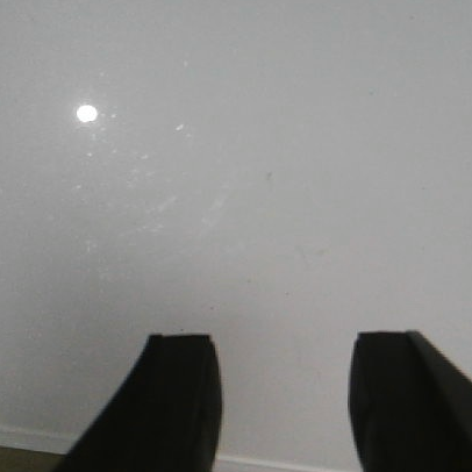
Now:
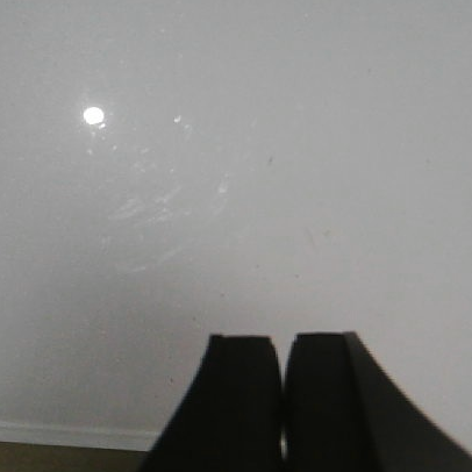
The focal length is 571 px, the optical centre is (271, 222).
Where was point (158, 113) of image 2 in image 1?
[160, 120]
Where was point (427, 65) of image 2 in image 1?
[429, 93]
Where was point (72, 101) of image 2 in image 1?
[74, 101]
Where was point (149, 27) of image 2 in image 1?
[157, 33]
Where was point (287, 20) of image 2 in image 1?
[295, 38]
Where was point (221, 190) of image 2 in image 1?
[218, 201]
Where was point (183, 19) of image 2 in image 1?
[191, 28]
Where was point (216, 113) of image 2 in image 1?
[218, 124]
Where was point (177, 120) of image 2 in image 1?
[179, 128]
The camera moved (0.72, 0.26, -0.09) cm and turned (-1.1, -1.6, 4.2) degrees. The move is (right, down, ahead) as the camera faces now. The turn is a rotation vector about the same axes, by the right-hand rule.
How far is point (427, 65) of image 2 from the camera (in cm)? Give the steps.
Match in image 1: (429, 93)
Lens distortion: small
With the camera's turn undone = (429, 93) rotated by (1.1, 1.6, -4.2) degrees = (437, 68)
Parallax in x = 437 − 427 = 10 px
Pixels from centre = 437 − 271 = 166 px
Depth = (focal length × move right − pixels from centre × move ahead) / parallax = (571 × 0.72 − 166 × (-0.09)) / 10 = (411.12 − (-14.94)) / 10 = 426.06 / 10 = 42.6 cm
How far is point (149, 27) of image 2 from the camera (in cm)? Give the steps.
Match in image 1: (157, 33)
Lens distortion: small
With the camera's turn undone = (157, 33) rotated by (1.1, 1.6, -4.2) degrees = (159, 30)
Parallax in x = 159 − 149 = 10 px
Pixels from centre = 159 − 271 = -112 px
Depth = (focal length × move right − pixels from centre × move ahead) / parallax = (571 × 0.72 − (-112) × (-0.09)) / 10 = (411.12 − 10.08) / 10 = 401.04 / 10 = 40.1 cm
